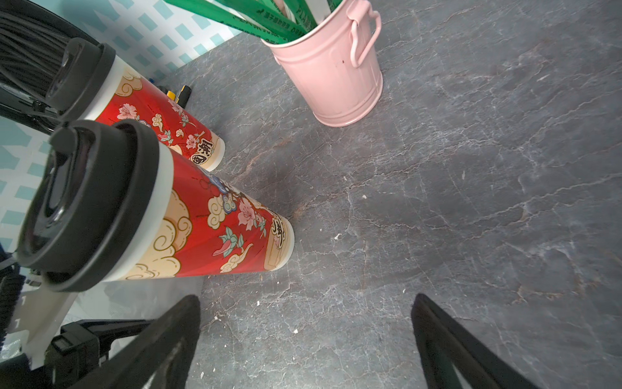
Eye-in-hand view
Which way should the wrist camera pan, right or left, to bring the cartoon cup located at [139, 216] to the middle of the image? left
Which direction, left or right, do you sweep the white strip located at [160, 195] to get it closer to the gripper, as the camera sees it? right
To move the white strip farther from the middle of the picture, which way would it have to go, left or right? left
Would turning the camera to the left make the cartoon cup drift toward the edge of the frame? no
